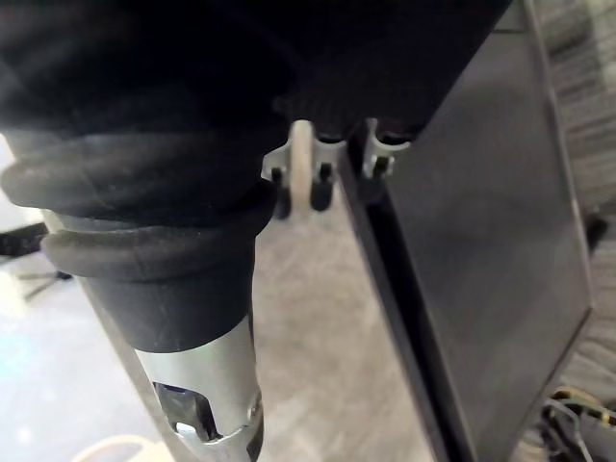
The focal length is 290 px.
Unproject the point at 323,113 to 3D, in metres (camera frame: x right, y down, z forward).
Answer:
(0.006, -0.033, 0.075)

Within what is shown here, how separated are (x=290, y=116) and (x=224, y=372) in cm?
6.6

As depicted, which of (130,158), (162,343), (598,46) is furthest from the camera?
(598,46)

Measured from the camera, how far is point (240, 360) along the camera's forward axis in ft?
0.258

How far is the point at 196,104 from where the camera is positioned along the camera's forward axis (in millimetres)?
44

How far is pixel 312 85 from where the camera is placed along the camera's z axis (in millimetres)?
62

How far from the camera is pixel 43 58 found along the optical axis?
3.5 cm

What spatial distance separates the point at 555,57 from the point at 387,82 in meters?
0.613

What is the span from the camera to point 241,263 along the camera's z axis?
0.217 ft

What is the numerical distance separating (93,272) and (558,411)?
96.3cm

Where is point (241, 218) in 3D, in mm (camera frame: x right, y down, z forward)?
(-13, -5, 61)

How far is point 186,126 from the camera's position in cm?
4.5

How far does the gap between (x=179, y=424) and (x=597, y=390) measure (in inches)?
36.30

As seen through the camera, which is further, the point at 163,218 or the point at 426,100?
the point at 426,100

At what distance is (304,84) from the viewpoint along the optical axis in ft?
0.200

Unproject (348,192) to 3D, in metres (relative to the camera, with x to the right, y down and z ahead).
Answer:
(0.034, -0.036, 0.206)

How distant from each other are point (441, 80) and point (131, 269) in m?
0.082

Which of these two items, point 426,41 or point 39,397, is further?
point 39,397

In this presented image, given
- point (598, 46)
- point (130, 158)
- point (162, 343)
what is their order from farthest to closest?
point (598, 46) > point (162, 343) > point (130, 158)

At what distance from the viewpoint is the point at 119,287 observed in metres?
0.058

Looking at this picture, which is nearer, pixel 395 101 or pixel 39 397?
pixel 395 101

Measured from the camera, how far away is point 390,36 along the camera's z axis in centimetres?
5.6

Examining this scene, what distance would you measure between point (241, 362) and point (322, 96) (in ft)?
0.232
